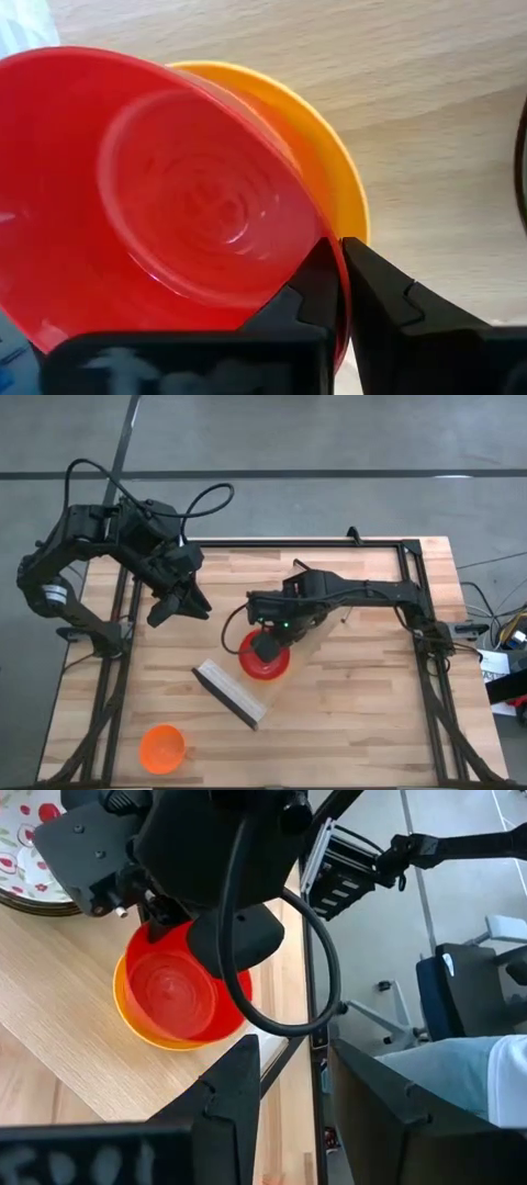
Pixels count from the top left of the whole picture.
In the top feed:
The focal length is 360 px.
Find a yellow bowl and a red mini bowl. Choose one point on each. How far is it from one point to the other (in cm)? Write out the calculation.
Yellow bowl: at (314, 144), depth ≈ 16.2 cm
Red mini bowl: at (150, 187), depth ≈ 13.9 cm
Difference in the image plane ≈ 6.7 cm
Depth difference = 16.2 − 13.9 = 2.3 cm
Distance = √(difference in the image plane² + depth difference²) = √(6.7² + 2.3²) = 7.1 cm
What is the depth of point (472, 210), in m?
0.159
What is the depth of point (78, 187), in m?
0.131
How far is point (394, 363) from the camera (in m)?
0.066
